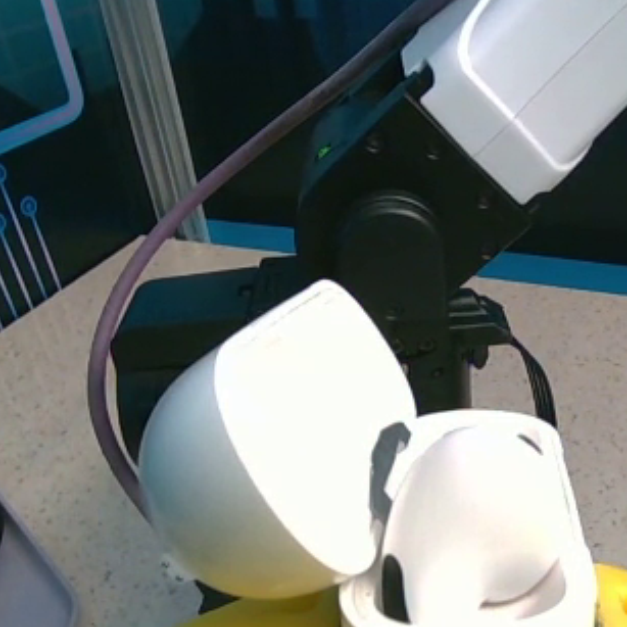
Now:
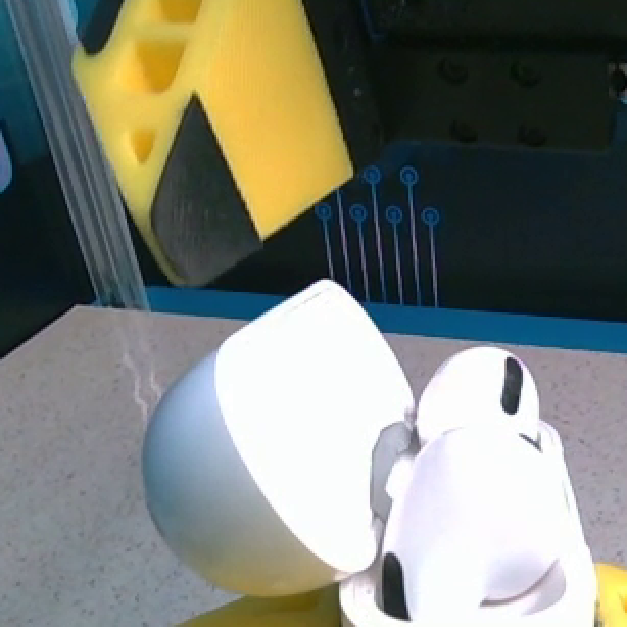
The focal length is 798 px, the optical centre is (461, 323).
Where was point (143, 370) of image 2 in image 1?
hidden
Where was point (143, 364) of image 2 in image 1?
hidden
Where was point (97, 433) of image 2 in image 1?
hidden
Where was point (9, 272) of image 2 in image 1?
[79, 200]
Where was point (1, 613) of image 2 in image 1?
[73, 516]
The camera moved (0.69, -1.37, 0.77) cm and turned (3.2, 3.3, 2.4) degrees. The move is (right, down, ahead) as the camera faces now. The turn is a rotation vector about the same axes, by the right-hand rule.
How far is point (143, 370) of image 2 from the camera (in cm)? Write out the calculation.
In image 1: hidden, so can't triangulate
Depth ≈ 71.1 cm
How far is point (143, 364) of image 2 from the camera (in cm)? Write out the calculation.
In image 1: hidden, so can't triangulate
Depth ≈ 71.8 cm
